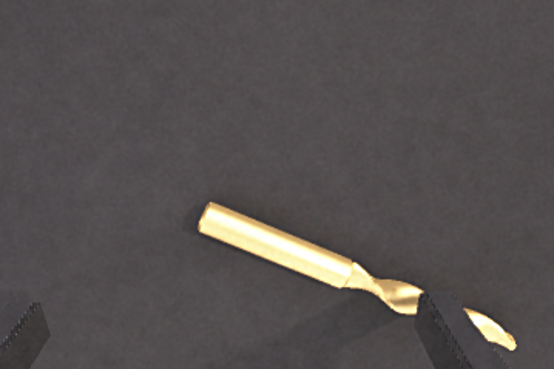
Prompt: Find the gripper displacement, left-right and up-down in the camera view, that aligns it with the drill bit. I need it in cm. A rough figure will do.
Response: Right 3 cm; up 1 cm.

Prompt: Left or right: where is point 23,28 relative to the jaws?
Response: Left.

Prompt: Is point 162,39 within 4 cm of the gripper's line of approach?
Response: No.

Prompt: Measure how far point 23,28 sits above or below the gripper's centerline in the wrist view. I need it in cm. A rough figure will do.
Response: Up 7 cm.

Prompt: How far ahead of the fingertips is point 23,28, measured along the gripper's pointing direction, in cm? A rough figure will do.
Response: 2 cm.

